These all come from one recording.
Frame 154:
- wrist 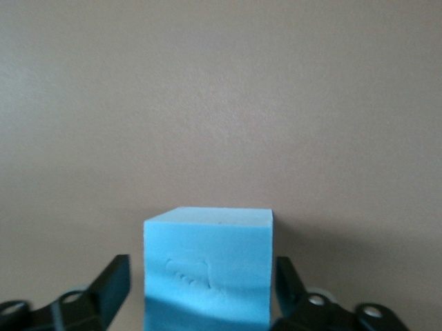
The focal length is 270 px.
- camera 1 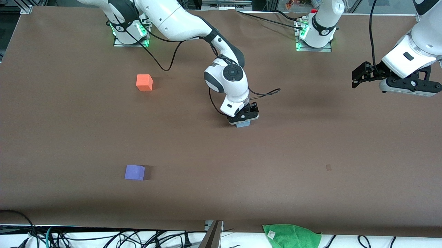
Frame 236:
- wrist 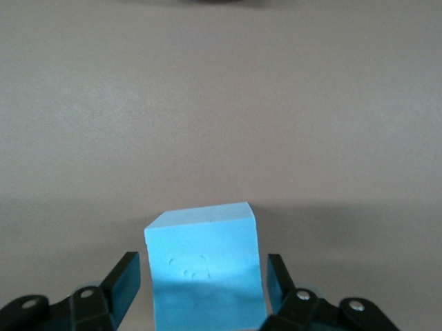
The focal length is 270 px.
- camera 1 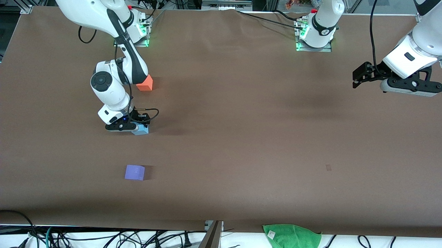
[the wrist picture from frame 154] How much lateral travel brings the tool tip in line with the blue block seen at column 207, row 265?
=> Right 0.4 centimetres.
